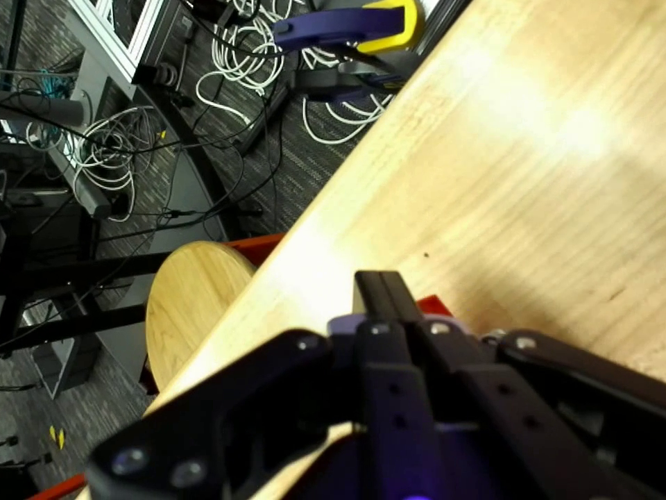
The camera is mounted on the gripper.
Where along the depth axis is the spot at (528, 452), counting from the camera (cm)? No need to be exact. 8 centimetres
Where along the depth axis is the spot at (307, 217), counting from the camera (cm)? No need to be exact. 26 centimetres
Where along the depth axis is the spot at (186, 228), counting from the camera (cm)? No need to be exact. 152 centimetres
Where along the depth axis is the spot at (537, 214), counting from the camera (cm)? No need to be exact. 19 centimetres
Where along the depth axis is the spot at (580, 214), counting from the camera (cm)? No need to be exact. 18 centimetres
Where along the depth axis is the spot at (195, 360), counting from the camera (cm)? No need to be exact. 32 centimetres
